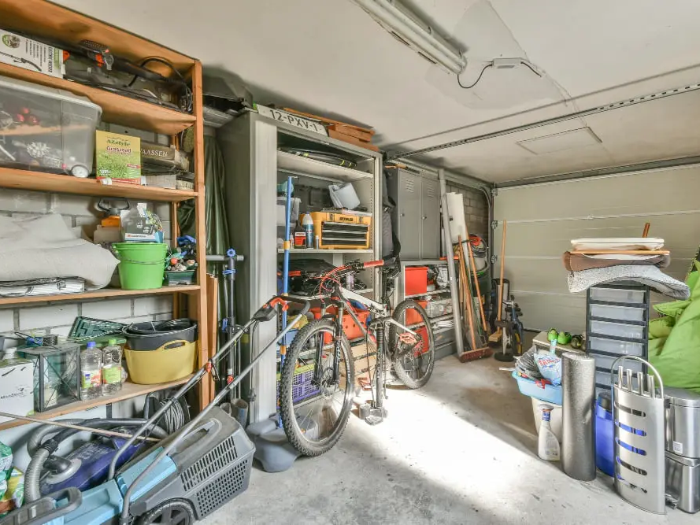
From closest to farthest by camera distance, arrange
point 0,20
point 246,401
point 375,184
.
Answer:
point 0,20 → point 246,401 → point 375,184

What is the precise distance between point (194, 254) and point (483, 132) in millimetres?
2574

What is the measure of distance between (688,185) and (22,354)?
571cm

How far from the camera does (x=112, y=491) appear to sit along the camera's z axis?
1361mm

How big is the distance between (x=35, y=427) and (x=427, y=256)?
10.8 feet

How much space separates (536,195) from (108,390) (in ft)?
16.7

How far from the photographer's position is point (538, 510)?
59.8 inches

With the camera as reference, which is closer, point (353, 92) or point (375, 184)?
point (353, 92)

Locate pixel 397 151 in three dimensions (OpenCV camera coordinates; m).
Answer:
(0.52, -1.21, 3.63)

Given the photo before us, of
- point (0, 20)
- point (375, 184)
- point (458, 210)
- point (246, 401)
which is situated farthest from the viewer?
point (458, 210)

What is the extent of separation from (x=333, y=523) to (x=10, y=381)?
1447 mm

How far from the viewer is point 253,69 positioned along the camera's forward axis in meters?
2.04

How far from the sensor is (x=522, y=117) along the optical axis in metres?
2.61

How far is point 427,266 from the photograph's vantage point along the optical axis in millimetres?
3830

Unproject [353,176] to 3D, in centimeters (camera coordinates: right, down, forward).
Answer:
(4, -78, 307)

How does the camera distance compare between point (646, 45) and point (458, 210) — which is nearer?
point (646, 45)

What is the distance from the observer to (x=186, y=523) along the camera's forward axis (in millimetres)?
1466

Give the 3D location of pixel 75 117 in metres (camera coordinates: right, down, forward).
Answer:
(-1.18, -0.63, 1.52)

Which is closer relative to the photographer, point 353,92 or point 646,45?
point 646,45

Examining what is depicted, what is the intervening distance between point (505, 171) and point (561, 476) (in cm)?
365

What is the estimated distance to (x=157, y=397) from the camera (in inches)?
76.6

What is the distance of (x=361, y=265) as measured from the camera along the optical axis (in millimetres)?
2417

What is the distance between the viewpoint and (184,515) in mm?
1453
